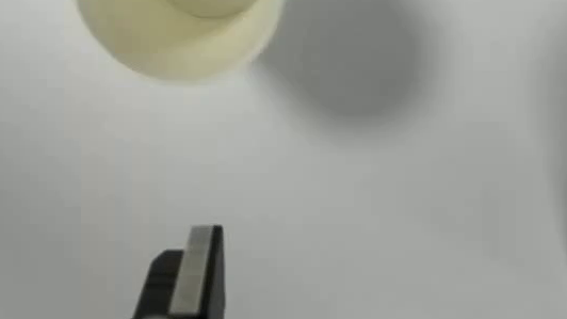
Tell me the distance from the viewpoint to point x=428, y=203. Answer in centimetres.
38.1 cm.

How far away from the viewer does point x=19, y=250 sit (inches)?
15.8 in.

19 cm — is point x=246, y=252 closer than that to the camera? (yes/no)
No.

